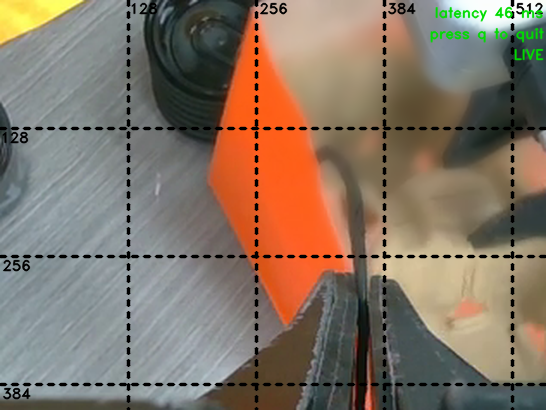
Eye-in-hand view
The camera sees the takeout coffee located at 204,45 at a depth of 0.43m.
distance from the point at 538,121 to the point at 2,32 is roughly 0.45m
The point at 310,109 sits 0.25m from the camera.
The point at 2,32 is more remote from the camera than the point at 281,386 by 0.42m.
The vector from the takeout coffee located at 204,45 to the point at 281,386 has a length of 0.37m.
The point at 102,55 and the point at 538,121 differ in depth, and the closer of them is the point at 538,121.
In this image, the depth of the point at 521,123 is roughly 0.23m.
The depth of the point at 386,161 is 0.27m.
